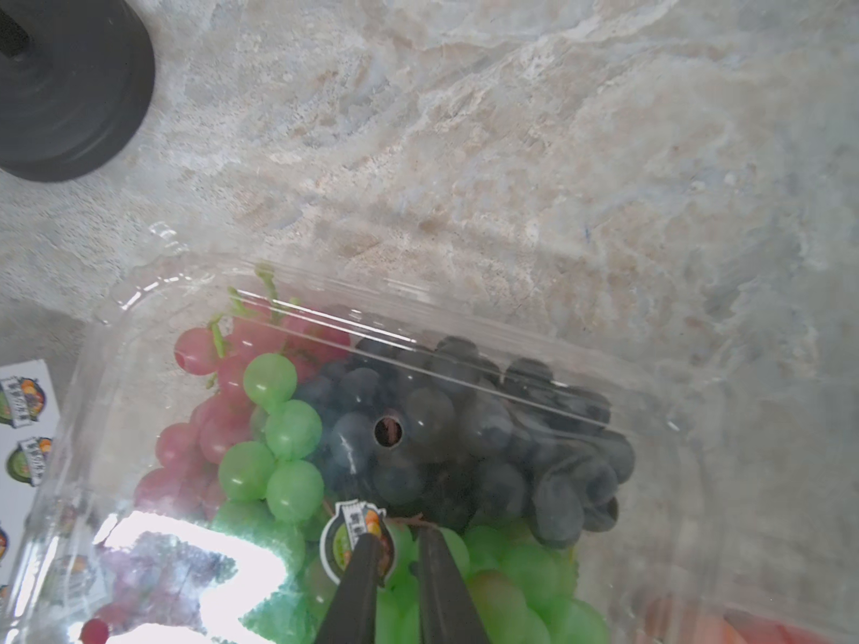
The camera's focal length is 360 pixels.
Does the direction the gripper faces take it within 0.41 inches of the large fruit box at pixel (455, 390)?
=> No.
